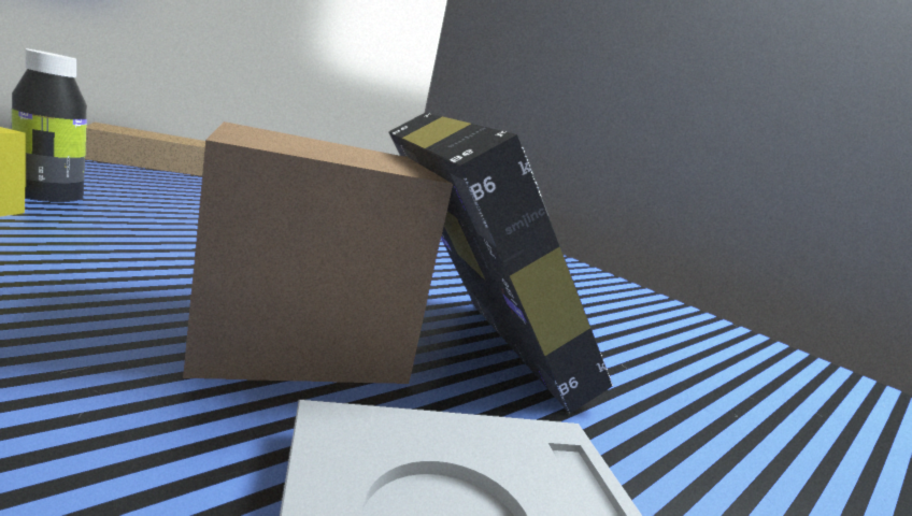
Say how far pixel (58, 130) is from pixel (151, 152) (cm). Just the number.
19.3

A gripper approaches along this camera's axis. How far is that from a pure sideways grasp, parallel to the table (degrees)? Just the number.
15

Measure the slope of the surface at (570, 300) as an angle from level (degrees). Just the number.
90

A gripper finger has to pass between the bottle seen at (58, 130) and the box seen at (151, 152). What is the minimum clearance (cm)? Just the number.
14.2

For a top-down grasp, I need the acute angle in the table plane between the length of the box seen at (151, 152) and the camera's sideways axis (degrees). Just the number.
23

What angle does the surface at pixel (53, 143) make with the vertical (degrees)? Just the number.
0

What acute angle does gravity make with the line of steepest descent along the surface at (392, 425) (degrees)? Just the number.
90

